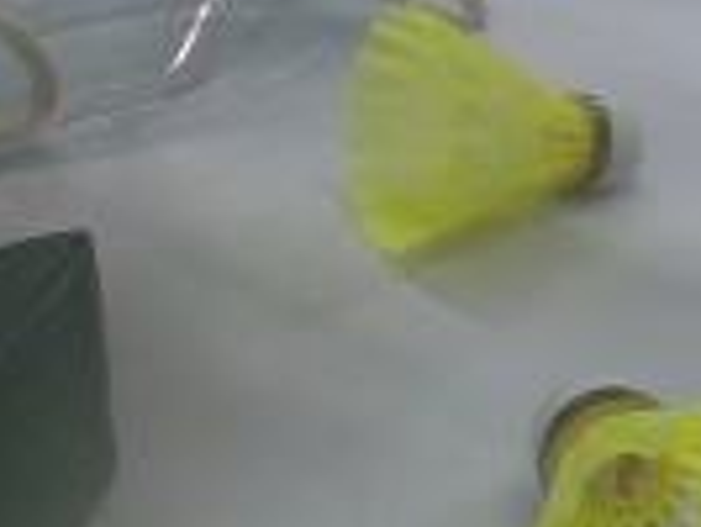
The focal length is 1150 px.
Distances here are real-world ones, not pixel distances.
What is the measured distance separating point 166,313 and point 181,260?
0.081ft

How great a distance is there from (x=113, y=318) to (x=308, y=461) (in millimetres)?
76

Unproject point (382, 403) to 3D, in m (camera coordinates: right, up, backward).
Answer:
(0.007, -0.029, -0.246)

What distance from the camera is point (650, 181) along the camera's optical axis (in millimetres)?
325

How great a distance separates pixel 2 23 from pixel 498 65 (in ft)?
0.459

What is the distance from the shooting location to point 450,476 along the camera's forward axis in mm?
224

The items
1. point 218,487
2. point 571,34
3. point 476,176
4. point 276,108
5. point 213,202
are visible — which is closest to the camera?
point 218,487

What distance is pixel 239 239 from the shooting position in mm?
313

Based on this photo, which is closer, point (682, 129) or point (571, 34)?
point (682, 129)

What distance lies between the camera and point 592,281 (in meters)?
0.281

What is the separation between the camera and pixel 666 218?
30.6 centimetres

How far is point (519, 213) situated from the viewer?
0.314m

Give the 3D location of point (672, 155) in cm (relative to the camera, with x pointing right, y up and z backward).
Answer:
(9.9, 3.3, -34.1)

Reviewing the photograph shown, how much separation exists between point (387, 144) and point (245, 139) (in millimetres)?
76

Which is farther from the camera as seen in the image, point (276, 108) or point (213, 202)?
point (276, 108)

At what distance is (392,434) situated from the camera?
23.6 centimetres

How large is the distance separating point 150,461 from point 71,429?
0.504 feet

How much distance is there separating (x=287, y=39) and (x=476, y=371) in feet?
0.754

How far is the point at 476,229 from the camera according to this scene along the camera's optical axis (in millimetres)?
308

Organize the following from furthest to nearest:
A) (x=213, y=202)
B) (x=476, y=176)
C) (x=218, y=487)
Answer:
(x=213, y=202) → (x=476, y=176) → (x=218, y=487)

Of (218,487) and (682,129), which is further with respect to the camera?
(682,129)

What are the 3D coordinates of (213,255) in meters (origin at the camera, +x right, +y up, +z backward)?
(-0.034, 0.002, -0.307)

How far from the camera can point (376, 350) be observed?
10.35 inches
